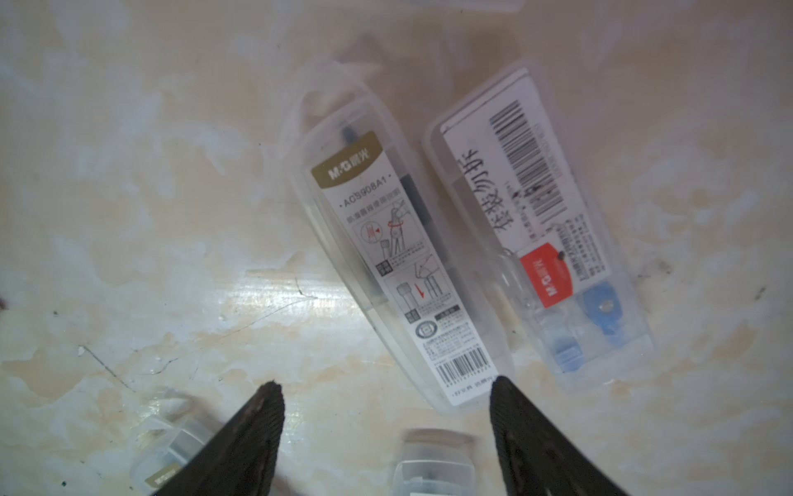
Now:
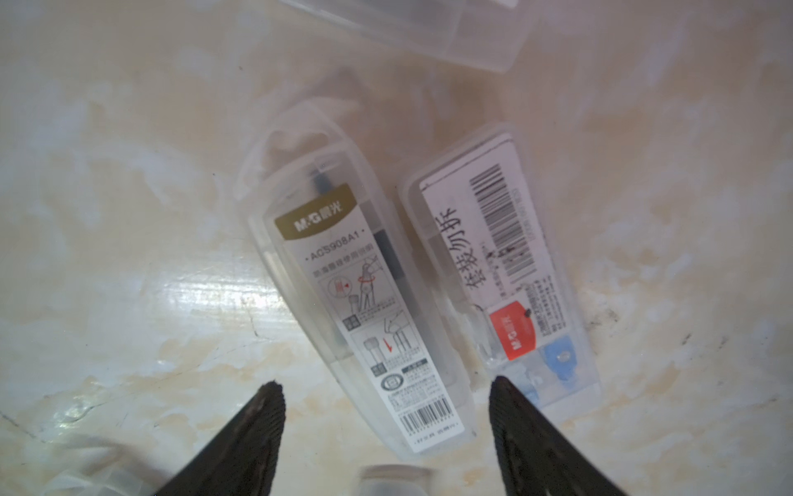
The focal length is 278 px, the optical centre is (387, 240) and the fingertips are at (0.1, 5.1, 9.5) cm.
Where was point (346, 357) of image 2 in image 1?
[381, 303]
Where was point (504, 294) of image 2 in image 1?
[533, 236]
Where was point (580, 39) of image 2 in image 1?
out of view
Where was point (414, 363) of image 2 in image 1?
[447, 310]
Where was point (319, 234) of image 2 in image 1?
[351, 181]
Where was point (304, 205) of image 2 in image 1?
[336, 154]
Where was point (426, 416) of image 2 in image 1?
[462, 366]
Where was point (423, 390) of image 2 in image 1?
[458, 338]
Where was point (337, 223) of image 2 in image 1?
[366, 169]
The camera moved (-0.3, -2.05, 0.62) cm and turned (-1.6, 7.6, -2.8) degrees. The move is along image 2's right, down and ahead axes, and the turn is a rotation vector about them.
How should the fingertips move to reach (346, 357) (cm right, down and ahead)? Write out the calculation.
Same point in image 1: (381, 303)
Lens distortion: small
Without the rotation = (381, 303) rotated by (1.6, -7.6, 2.8) degrees = (341, 294)
Disparity in y = 294 - 357 = -63 px
Pixels from centre = 294 - 240 = 54 px
Depth = (focal length * move down - pixels from centre * move ahead) / disparity = (278 * (-2.05) - 54 * 0.62) / (-63) = (-569.9 - 33.48) / (-63) = -603.38 / (-63) = 9.6 cm
Right of the camera ≈ -1.4 cm
Down from the camera ≈ 3.8 cm
From the fingertips = (right, down, depth) - fingertips = (-1.4, 3.8, 9.6) - (0.1, 5.1, 9.5) = (-1.5, -1.3, 0.1) cm
Between the fingers? maybe
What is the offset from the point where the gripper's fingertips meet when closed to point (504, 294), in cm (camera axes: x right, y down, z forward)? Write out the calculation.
Same point in image 1: (533, 236)
Lens distortion: small
Without the rotation = (533, 236) rotated by (1.6, -7.6, 2.8) degrees = (489, 235)
Disparity in y = 235 - 294 = -59 px
Pixels from centre = 235 - 240 = -5 px
Depth = (focal length * move down - pixels from centre * move ahead) / disparity = (278 * (-2.05) - (-5) * 0.62) / (-59) = (-569.9 - (-3.1)) / (-59) = -566.8 / (-59) = 9.6 cm
Right of the camera ≈ 4.0 cm
Down from the camera ≈ 1.7 cm
From the fingertips = (right, down, depth) - fingertips = (4.0, 1.7, 9.6) - (0.1, 5.1, 9.5) = (3.9, -3.4, 0.1) cm
Between the fingers? no
